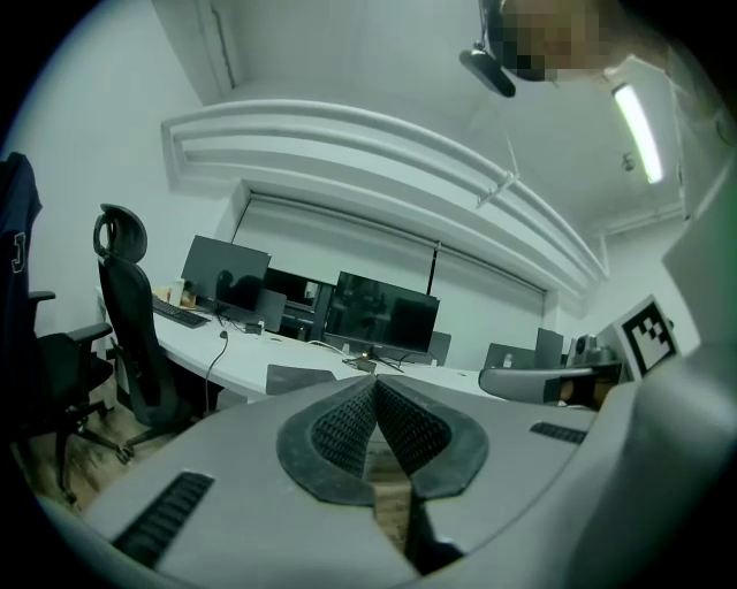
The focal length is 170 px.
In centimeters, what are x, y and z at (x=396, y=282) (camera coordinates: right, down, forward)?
(20.9, -8.3, 137.1)

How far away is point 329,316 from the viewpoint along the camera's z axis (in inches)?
34.87

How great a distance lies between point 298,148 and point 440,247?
4.408 ft

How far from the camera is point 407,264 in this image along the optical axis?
139.3 cm

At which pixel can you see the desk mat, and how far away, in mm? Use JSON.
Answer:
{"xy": [302, 377], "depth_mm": 560}

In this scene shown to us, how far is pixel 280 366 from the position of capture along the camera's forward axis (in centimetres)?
58.9

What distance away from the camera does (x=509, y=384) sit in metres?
0.123

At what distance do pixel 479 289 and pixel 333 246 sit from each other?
138.1cm

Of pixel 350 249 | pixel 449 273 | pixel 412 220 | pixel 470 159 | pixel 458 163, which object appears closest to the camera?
pixel 470 159

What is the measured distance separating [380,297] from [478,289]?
1124mm

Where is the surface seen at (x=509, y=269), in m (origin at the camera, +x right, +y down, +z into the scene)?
(1.433, -0.238, 1.499)

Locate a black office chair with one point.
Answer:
[127, 311]

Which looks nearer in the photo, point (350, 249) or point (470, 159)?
point (470, 159)

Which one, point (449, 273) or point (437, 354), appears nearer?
point (437, 354)

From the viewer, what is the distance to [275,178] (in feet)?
3.489

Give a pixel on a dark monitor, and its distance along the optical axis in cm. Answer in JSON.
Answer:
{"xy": [386, 313], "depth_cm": 93.0}

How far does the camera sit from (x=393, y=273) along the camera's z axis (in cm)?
137.1

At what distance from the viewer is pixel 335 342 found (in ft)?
3.331

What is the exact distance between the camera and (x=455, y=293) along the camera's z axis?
4.748 feet

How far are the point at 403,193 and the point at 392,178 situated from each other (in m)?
0.149
